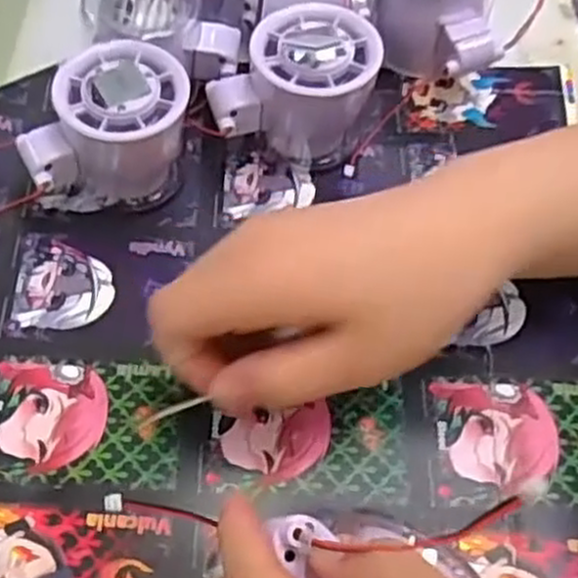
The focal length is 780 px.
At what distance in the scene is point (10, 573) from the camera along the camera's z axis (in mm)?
271

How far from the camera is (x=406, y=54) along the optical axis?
17.51 inches

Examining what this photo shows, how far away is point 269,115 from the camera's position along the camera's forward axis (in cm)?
38.2

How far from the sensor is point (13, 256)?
0.354m

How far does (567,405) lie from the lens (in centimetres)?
33.4

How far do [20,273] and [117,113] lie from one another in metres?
0.085

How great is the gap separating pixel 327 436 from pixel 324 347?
0.070 meters

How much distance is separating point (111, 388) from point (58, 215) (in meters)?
0.099

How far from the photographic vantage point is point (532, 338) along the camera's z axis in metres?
0.352

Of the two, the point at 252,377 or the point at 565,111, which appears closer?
the point at 252,377

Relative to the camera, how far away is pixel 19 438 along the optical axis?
304mm

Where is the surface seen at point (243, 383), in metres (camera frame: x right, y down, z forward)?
(-0.017, 0.034, 0.271)

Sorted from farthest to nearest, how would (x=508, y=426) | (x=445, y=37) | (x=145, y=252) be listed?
(x=445, y=37) → (x=145, y=252) → (x=508, y=426)

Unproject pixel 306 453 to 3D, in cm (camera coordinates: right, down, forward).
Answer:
(0.7, 6.7, 31.2)

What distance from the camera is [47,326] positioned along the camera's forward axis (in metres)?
0.335

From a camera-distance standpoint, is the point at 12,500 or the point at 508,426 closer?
the point at 12,500

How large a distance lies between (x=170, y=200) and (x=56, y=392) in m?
0.115

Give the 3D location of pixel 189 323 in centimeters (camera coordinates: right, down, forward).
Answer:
(-3.5, 1.2, 26.4)

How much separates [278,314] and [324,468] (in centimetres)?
8.2

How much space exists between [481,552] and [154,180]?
0.219 m

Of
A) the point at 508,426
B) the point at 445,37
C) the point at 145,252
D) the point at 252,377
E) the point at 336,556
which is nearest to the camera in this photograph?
the point at 336,556

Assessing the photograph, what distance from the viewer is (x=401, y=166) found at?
0.406 m

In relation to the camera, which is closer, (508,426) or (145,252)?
(508,426)
